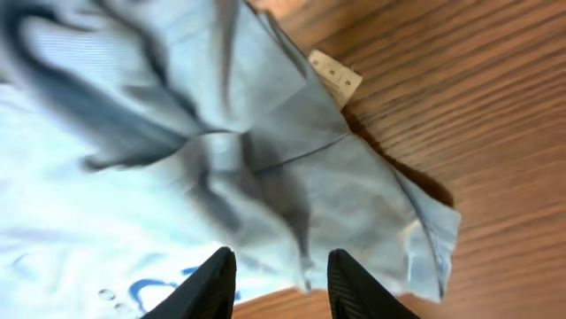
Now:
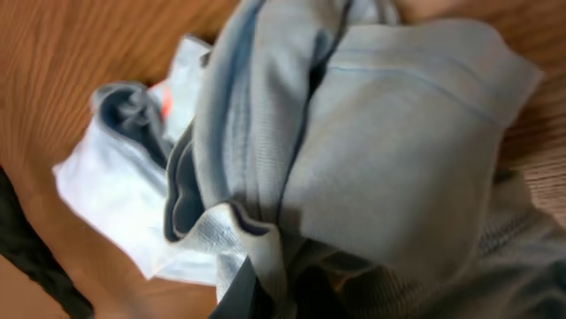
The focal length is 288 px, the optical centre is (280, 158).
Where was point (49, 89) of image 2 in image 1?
out of view
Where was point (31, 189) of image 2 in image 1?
out of view
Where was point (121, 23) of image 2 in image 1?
out of view
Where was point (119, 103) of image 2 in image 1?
out of view
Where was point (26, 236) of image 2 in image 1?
out of view
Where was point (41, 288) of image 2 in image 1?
out of view
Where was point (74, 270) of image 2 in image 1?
out of view
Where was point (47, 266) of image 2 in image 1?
out of view
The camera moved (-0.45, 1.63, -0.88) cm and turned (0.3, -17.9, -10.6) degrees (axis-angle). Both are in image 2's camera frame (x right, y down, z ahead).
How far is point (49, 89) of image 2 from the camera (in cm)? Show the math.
Match in image 1: out of view, so can't triangulate
Depth ≈ 30.2 cm
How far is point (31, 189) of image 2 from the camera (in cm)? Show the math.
Match in image 1: out of view, so can't triangulate
Depth ≈ 48.2 cm
